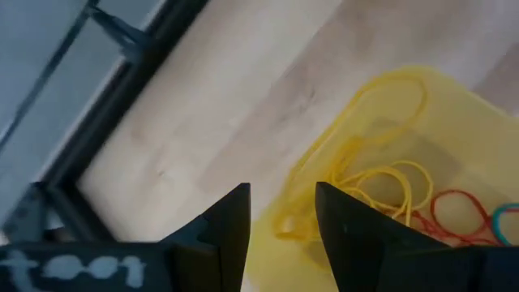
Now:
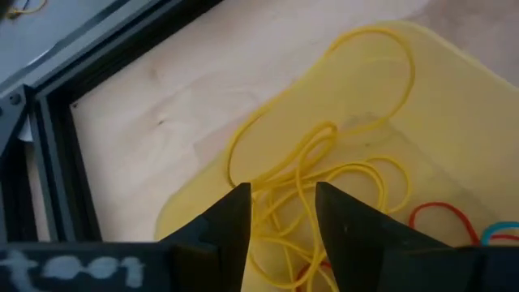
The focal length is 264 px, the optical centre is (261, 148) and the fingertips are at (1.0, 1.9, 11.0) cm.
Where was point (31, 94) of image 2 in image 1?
[44, 188]
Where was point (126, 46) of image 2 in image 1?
[106, 121]
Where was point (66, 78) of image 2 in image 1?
[67, 165]
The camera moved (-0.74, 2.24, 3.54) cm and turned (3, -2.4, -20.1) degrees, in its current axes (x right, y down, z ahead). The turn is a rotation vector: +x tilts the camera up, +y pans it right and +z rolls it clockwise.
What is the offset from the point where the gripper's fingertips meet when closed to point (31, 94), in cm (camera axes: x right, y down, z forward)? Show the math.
Same point in image 1: (44, 188)
Lens distortion: small
With the camera's turn undone = (44, 188) rotated by (-3, 2.4, 20.1) degrees = (59, 127)
Disparity in y = 127 − 94 = 33 px
Pixels from centre = 127 − 148 = -21 px
Depth = (focal length × move down − pixels from centre × move ahead) ÷ disparity = (264 × 2.24 − (-21) × 3.54) ÷ 33 = (591.36 − (-74.34)) ÷ 33 = 665.7 ÷ 33 = 20.2 cm
Right of the camera ≈ -17.9 cm
Down from the camera ≈ -4.2 cm
From the fingertips = (right, down, depth) − fingertips = (-17.9, -4.2, 20.2) − (1.0, 1.9, 11.0) = (-18.9, -6.1, 9.2) cm
Between the fingers? no
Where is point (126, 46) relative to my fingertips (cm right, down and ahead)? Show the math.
Same point in image 1: (106, 121)
Lens distortion: small
With the camera's turn undone = (106, 121) rotated by (-3, 2.4, 20.1) degrees = (137, 87)
Disparity in y = 87 − 46 = 41 px
Pixels from centre = 87 − 148 = -61 px
Depth = (focal length × move down − pixels from centre × move ahead) ÷ disparity = (264 × 2.24 − (-61) × 3.54) ÷ 41 = (591.36 − (-215.94)) ÷ 41 = 807.3 ÷ 41 = 19.7 cm
Right of the camera ≈ -10.2 cm
Down from the camera ≈ -7.7 cm
From the fingertips = (right, down, depth) − fingertips = (-10.2, -7.7, 19.7) − (1.0, 1.9, 11.0) = (-11.2, -9.6, 8.7) cm
Between the fingers? no
